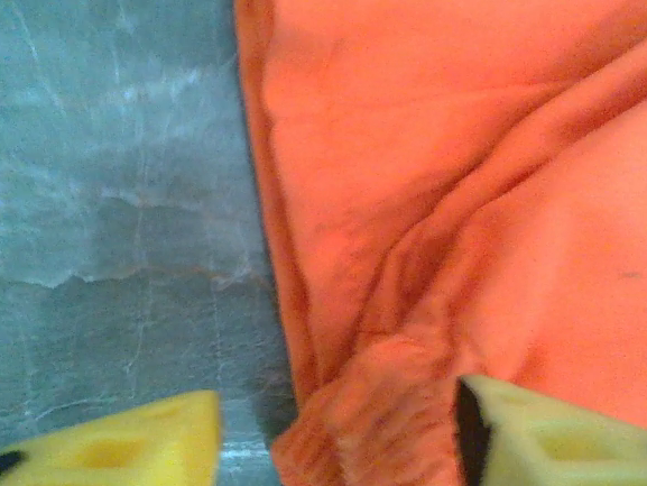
estimated depth of pixel (x=432, y=46): 11.6cm.
distance from pixel (x=61, y=258) to pixel (x=608, y=440): 11.8cm.
pixel (x=108, y=20) range from camera: 10.5cm.
pixel (x=224, y=357) depth from viewpoint: 12.4cm.
camera-to-pixel (x=61, y=258) distance: 10.7cm.
nearer to lens (pixel (x=72, y=412) / pixel (x=608, y=440)): Pixel (x=608, y=440).
